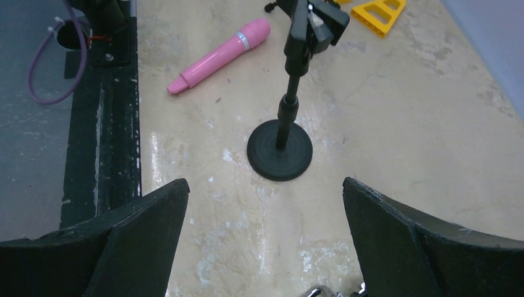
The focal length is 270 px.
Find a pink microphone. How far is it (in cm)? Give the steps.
Pixel: (253, 33)
Endpoints: (167, 89), (268, 24)
Span in pixels = sqrt((268 - 167)^2 + (89 - 24)^2) = 120 px
Real span: about 23.1 cm
Distance from the camera = focal length * real span / span in pixels = 270 * 23.1 / 120 = 52.0 cm
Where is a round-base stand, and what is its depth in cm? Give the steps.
Pixel: (280, 165)
Endpoints: (247, 144), (311, 157)
Span in pixels = sqrt((311 - 247)^2 + (157 - 144)^2) = 65 px
Real span: about 10.8 cm
Distance from the camera = focal length * real span / span in pixels = 270 * 10.8 / 65 = 44.9 cm
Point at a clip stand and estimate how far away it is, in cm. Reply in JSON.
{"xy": [278, 142], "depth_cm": 42.1}
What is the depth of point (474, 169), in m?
0.46
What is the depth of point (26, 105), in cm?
45.8
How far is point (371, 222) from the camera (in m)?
0.11
